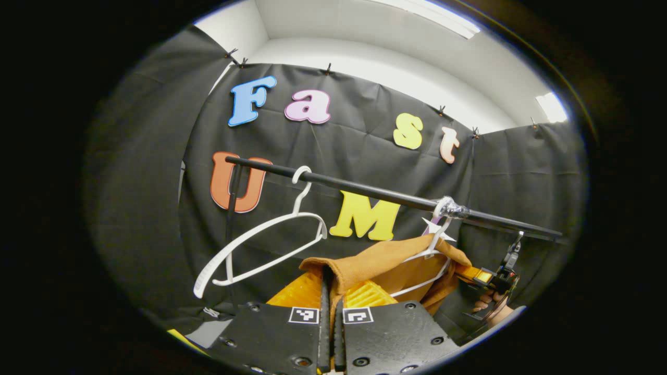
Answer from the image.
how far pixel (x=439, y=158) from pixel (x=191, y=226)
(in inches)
54.0 in
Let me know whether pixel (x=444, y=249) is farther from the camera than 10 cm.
yes
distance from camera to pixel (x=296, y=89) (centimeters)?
64.1 cm
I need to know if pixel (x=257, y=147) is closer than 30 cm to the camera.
no
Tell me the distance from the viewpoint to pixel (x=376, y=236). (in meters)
0.721 m
